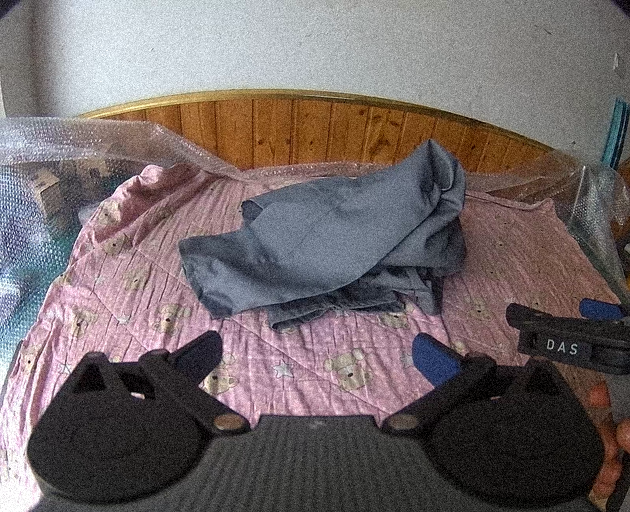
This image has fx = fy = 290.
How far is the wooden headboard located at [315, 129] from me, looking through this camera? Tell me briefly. Maybe 640 millimeters.
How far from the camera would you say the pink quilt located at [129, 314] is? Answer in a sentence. The pink quilt located at [129, 314] sits about 396 millimeters away.
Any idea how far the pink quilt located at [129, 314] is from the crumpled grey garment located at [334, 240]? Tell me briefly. Close to 342 millimeters.
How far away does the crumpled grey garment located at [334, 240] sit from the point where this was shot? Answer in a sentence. It's 414 millimeters away.
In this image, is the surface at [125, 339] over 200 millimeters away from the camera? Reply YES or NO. YES.
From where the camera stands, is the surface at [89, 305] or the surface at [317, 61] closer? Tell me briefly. Closer: the surface at [89, 305]
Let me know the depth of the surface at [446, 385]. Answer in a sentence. It's about 73 millimeters away.
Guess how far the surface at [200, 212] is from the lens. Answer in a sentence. The surface at [200, 212] sits about 596 millimeters away.
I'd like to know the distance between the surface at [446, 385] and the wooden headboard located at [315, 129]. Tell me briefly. 670 millimeters or so.
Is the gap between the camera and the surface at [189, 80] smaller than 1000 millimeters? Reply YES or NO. YES.
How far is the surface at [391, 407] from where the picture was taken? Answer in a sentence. The surface at [391, 407] sits about 337 millimeters away.
